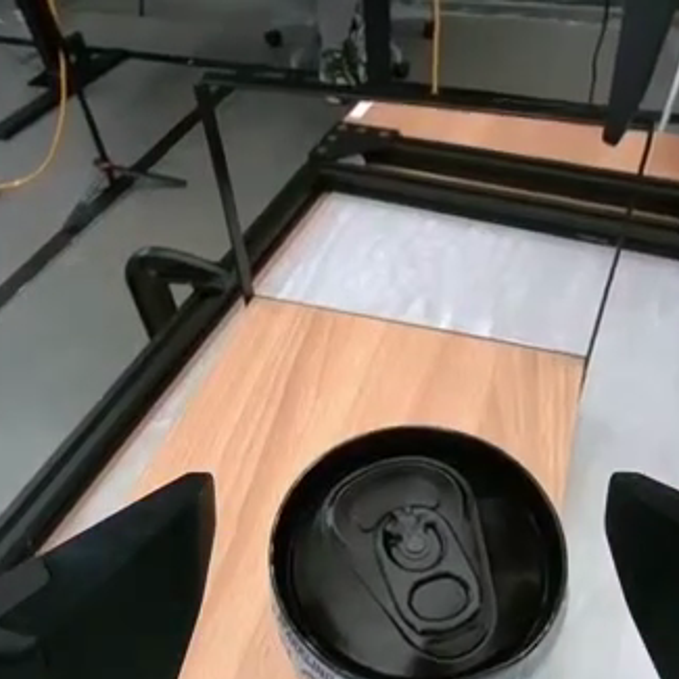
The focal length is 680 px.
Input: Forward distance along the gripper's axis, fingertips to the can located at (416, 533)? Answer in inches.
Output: 0.5 inches
